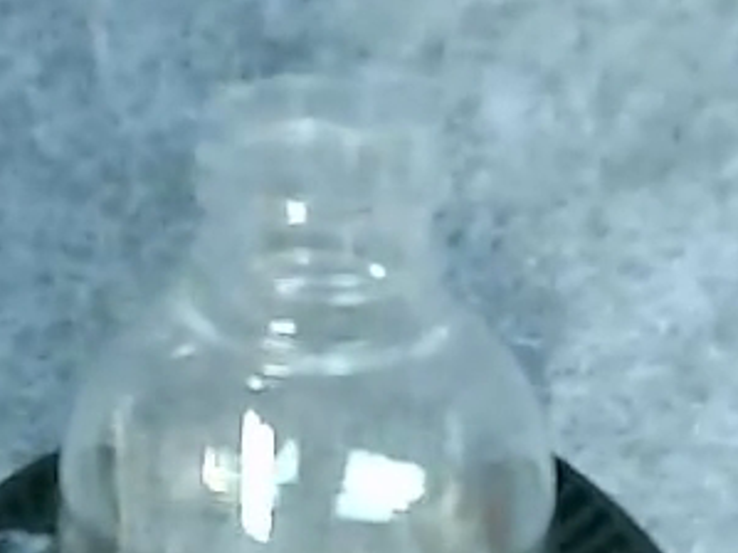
Let me know the depth of point (361,319). Answer: It's 4.3 inches away.
Measure point (13,401) to point (406,40), straight line. Answer: About 2.2 inches.
From this vantage point, how far off is point (349,292)? Answer: 4.2 inches or so.
Estimate, in the real 3D scene, the distance from point (349,292) to point (149,35). Answer: It comes to 1.2 inches.
Tell me how far into the scene point (406,40) sits, measured from the camera. Answer: Close to 4.1 inches.
Tell me the distance from the camera to point (620,159). Answer: 4.3 inches or so.
